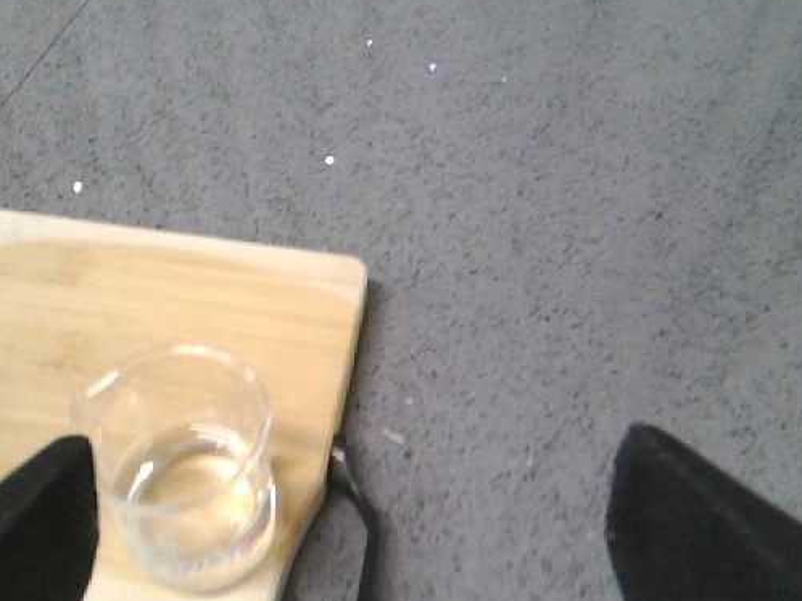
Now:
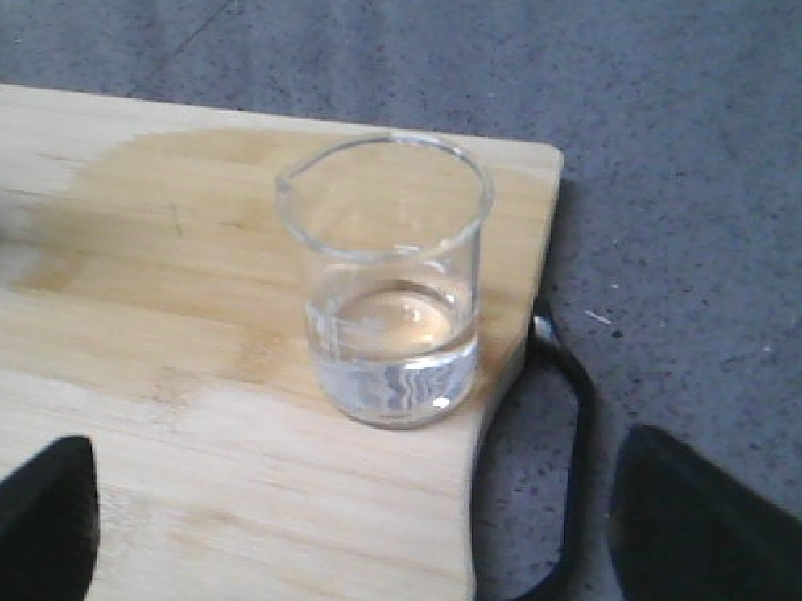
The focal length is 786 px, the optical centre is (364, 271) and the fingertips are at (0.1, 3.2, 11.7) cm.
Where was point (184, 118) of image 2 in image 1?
out of view
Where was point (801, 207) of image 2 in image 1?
[570, 307]
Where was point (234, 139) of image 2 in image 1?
[50, 254]
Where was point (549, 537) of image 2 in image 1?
out of view
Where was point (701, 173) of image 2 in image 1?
[490, 271]
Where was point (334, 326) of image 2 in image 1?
[138, 518]
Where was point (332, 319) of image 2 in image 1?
[137, 509]
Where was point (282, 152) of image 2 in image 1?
[99, 270]
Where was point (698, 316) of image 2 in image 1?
[475, 431]
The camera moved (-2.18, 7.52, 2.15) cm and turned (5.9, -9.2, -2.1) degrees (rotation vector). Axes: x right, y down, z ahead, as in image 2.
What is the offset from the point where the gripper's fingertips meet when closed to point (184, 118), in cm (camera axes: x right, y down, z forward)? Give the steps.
In image 1: out of view, so can't triangulate
Estimated depth ≈ 32.6 cm
Right of the camera = (x − centre x) × depth ÷ focal length = (184 − 364) × 32.6 ÷ 786 = -7.5 cm
Down from the camera = (y − centre y) × depth ÷ focal length = (118 − 271) × 32.6 ÷ 786 = -6.3 cm
Offset = (right, down, depth) − fingertips = (-7.5, -6.3, 32.6) − (0.1, 3.2, 11.7) = (-7.6, -9.5, 20.9) cm
Would the fingertips close on that exact spot? no
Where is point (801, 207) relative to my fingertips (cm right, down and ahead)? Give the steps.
In image 1: (570, 307)
Lens distortion: small
With the camera's turn undone = (570, 307) rotated by (-5.9, 9.2, 2.1) degrees = (712, 404)
Shift in y = 404 − 207 = 197 px
Pixels from centre = 404 − 271 = 133 px
Depth = (focal length × move down − pixels from centre × move ahead) ÷ shift = (786 × 7.52 − 133 × 2.15) ÷ 197 = (5910.72 − 285.95) ÷ 197 = 5624.77 ÷ 197 = 28.6 cm
Right of the camera ≈ 15.7 cm
Down from the camera ≈ -2.3 cm
Offset = (right, down, depth) − fingertips = (15.7, -2.3, 28.6) − (0.1, 3.2, 11.7) = (15.6, -5.5, 16.9) cm
Would the fingertips close on that exact spot? no
